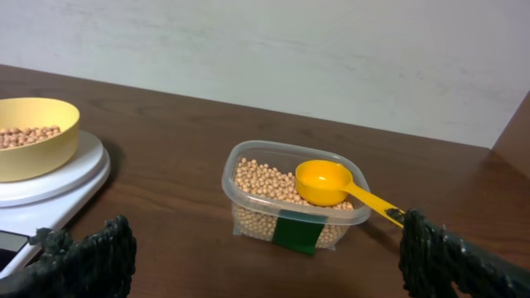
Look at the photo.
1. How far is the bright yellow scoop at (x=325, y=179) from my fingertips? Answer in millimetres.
242 millimetres.
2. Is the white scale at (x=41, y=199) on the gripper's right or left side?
Left.
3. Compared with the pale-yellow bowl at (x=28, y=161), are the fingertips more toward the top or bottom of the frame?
Bottom.
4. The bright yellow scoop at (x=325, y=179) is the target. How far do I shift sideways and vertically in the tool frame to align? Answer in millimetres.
74 millimetres right, 98 millimetres down.
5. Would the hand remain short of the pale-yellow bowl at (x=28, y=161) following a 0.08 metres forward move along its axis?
Yep.
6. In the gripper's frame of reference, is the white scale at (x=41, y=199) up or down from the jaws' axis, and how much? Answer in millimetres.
92 millimetres down.
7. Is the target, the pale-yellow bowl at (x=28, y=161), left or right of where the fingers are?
Left.
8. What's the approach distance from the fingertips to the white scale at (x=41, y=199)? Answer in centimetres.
15.3 centimetres.
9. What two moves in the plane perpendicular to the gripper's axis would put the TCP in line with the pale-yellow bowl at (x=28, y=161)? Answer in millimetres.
221 millimetres left, 44 millimetres down.
